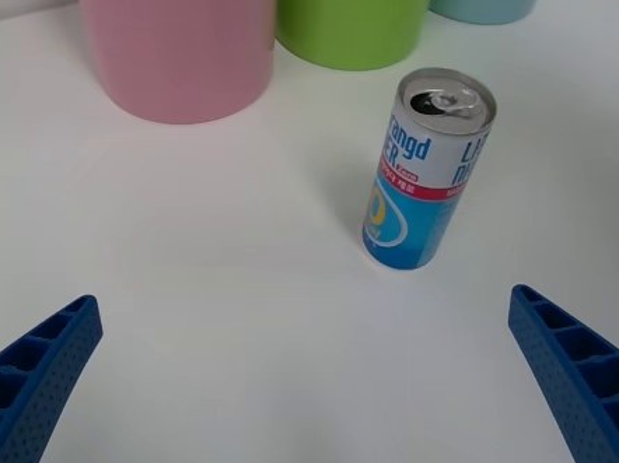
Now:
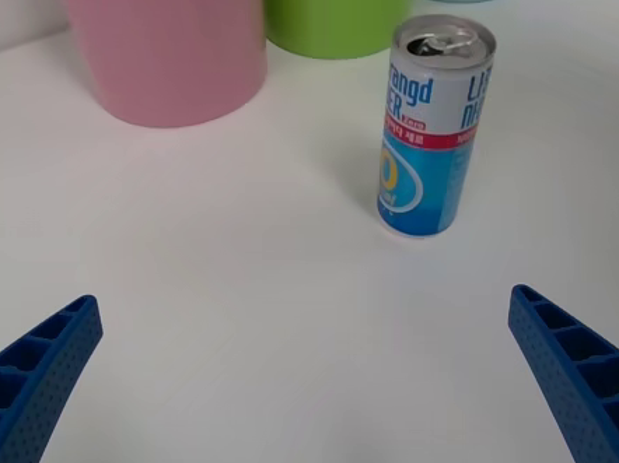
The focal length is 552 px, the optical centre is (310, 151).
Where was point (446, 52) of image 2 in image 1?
[447, 112]
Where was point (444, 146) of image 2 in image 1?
[433, 197]
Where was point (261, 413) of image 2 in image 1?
[228, 429]
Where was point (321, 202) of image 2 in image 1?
[309, 221]
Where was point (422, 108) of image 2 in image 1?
[417, 162]
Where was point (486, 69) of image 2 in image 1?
[483, 135]
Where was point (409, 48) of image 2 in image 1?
[412, 102]
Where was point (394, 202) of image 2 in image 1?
[378, 236]
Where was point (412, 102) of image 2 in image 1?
[408, 156]
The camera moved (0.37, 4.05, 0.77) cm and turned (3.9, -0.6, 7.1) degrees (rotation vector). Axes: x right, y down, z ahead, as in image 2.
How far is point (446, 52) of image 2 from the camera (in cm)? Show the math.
Same point in image 1: (447, 112)
Lens distortion: small
Without the rotation = (447, 112) rotated by (-3.9, 0.6, -7.1) degrees = (449, 133)
Shift in y = 133 − 52 = 81 px
Pixels from centre = 133 − 151 = -18 px
Depth = (focal length × move down − pixels from centre × move ahead) / shift = (552 × 4.05 − (-18) × 0.77) / 81 = (2235.6 − (-13.86)) / 81 = 2249.46 / 81 = 27.8 cm
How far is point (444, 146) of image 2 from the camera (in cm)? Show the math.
Same point in image 1: (433, 197)
Lens distortion: small
Without the rotation = (433, 197) rotated by (-3.9, 0.6, -7.1) degrees = (447, 219)
Shift in y = 219 − 146 = 73 px
Pixels from centre = 219 − 151 = 68 px
Depth = (focal length × move down − pixels from centre × move ahead) / shift = (552 × 4.05 − 68 × 0.77) / 73 = (2235.6 − 52.36) / 73 = 2183.24 / 73 = 29.9 cm
